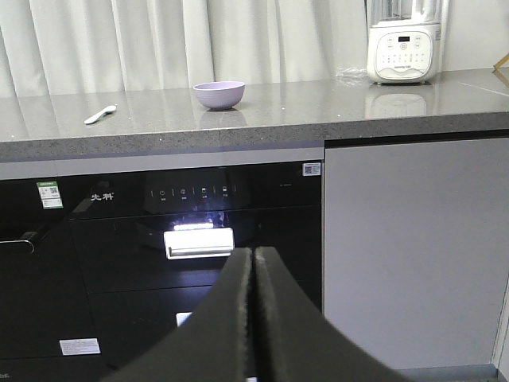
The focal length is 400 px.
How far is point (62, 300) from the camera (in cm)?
100.8
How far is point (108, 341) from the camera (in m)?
1.064
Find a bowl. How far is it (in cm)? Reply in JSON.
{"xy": [223, 95], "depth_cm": 96.5}
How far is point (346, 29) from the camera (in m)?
1.389
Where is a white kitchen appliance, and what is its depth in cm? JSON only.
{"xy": [406, 28], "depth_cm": 112.7}
